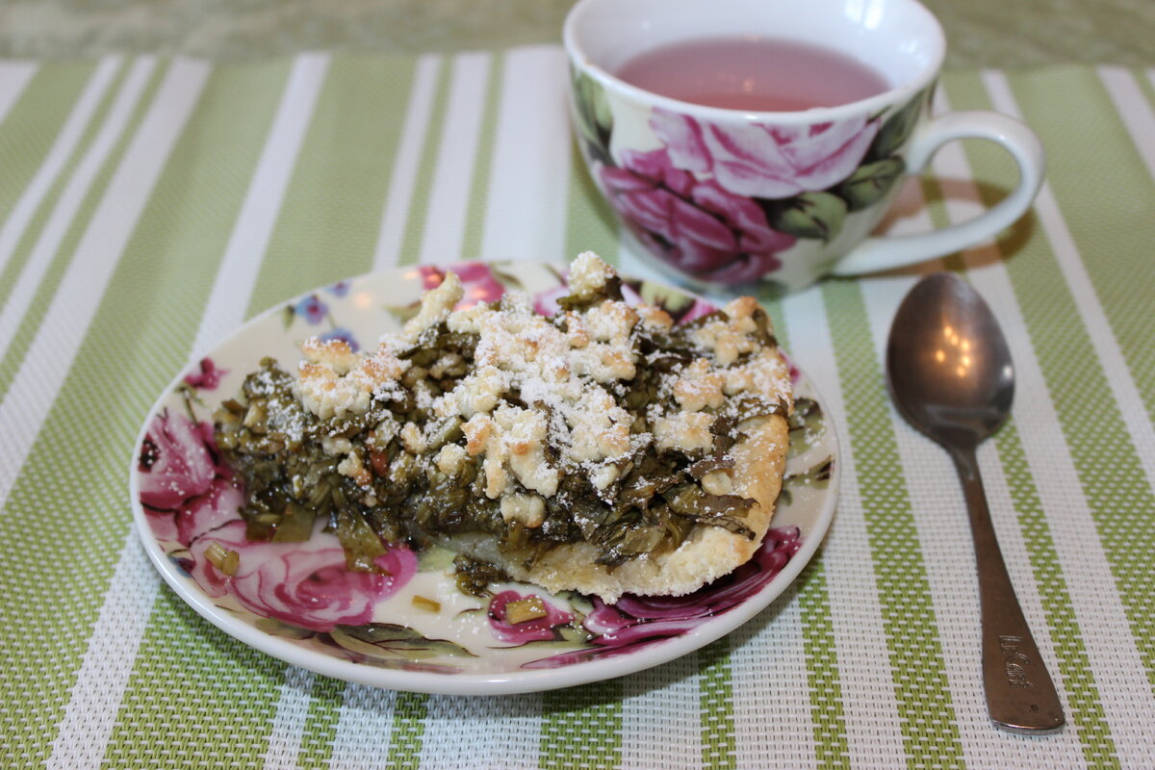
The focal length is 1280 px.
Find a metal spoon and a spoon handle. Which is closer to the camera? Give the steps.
Metal spoon: at (959, 418), depth ≈ 36.2 cm
Spoon handle: at (1006, 627), depth ≈ 30.2 cm
Compare the depths: 30.2 < 36.2
Closer to the camera: spoon handle
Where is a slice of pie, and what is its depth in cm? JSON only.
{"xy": [530, 438], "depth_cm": 29.4}
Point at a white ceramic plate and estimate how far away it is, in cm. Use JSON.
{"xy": [383, 608], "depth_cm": 30.5}
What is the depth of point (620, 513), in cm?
29.7
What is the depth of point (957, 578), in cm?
32.2
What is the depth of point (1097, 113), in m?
0.50
